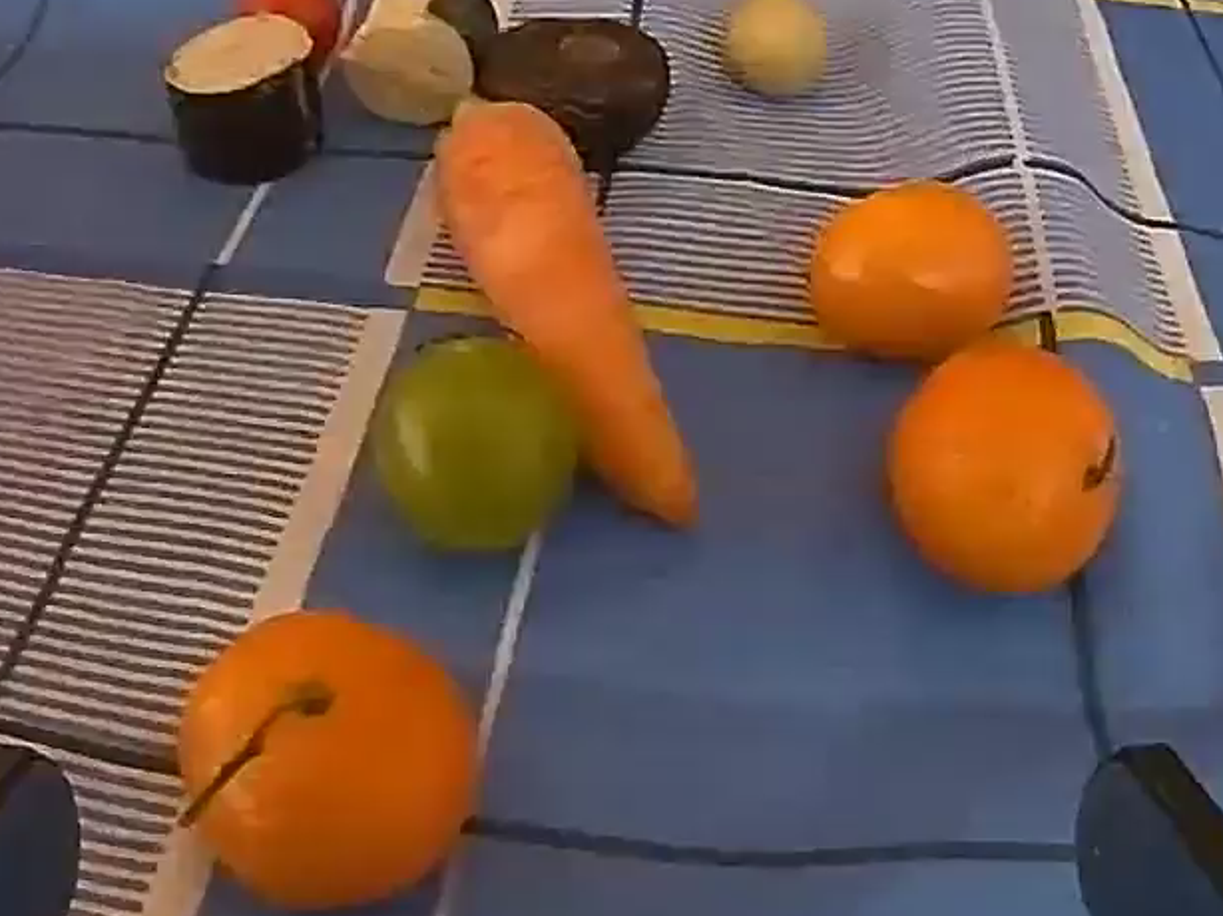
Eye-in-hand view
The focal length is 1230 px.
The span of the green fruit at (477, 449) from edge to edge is 1.3in.
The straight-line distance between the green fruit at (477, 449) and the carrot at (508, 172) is 2.6in.
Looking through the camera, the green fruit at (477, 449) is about 7.3in away.
